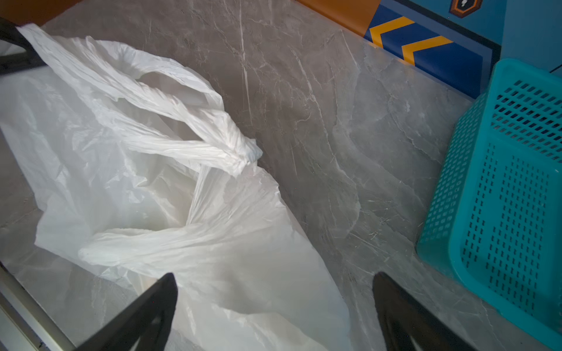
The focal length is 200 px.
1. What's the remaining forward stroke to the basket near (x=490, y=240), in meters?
Along the gripper's pointing direction, the basket near (x=490, y=240) lies ahead of the fingertips by 0.181 meters.
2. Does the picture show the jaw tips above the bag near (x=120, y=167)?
No.
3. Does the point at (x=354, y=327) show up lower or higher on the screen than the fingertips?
The point at (x=354, y=327) is lower in the image.
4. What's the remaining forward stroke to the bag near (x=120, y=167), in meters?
Along the gripper's pointing direction, the bag near (x=120, y=167) lies ahead of the fingertips by 0.109 meters.
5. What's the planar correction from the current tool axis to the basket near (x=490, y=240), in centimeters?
The alignment correction needed for the basket near (x=490, y=240) in the gripper's own frame is 34.9 centimeters right and 14.8 centimeters down.
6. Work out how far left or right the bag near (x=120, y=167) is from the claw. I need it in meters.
Relative to the jaws, the side-to-side position of the bag near (x=120, y=167) is 0.152 meters left.
